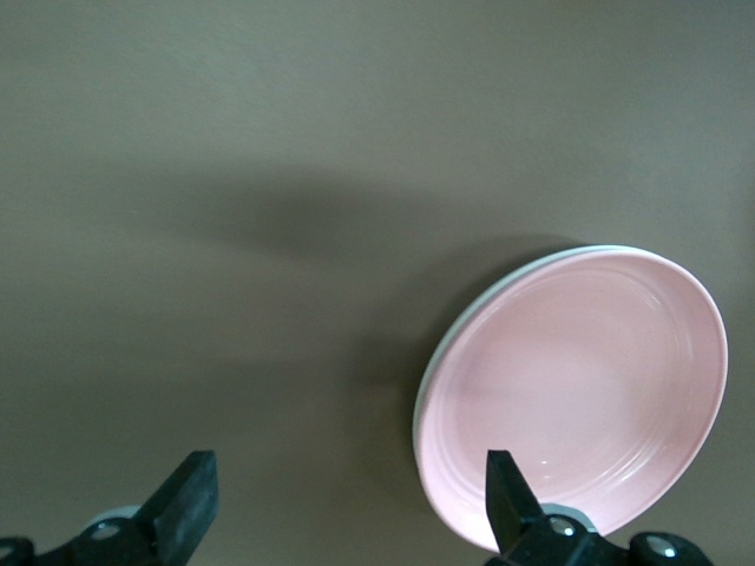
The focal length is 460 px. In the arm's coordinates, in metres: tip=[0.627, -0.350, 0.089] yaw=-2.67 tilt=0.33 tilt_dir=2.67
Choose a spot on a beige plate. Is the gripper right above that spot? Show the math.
Beige plate: pixel (572, 383)
Spot straight below the gripper: (328, 343)
Gap right in the picture ≈ 0.150 m
Gap up in the picture ≈ -0.043 m
Picture right, in the arm's axes = (cos(yaw), sin(yaw)) = (cos(-2.67), sin(-2.67)) = (-0.891, -0.454)
Picture up, in the arm's axes = (-sin(yaw), cos(yaw)) = (0.454, -0.891)
Move = gap right × picture right + gap up × picture up = 0.150 × (-0.891, -0.454) + (-0.043) × (0.454, -0.891) = (-0.153, -0.030) m
New position = tip + move = (0.627, -0.350) + (-0.153, -0.030) = (0.474, -0.380) m
Length of the move = √((-0.153)² + (-0.030)²) = 0.156 m
Lined up (within 0.02 m)? 0.156 ≥ 0.02, so no
